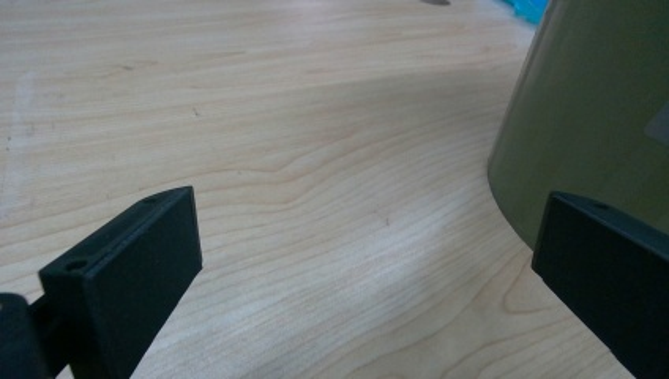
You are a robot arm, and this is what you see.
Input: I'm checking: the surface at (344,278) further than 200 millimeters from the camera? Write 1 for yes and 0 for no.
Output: 0
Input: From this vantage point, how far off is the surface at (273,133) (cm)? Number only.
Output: 21
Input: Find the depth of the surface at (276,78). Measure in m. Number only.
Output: 0.27
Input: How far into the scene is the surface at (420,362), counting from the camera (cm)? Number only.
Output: 12
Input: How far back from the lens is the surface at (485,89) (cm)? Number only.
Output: 29
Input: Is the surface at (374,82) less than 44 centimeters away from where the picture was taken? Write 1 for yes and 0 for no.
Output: 1
